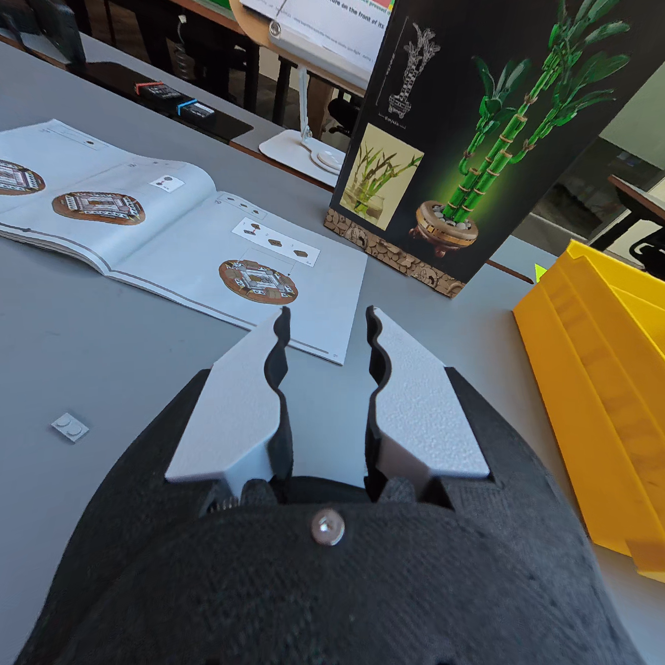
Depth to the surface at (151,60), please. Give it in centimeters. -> Around 175.0 cm.
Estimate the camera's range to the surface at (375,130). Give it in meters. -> Around 0.276 m.
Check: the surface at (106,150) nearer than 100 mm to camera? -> No.
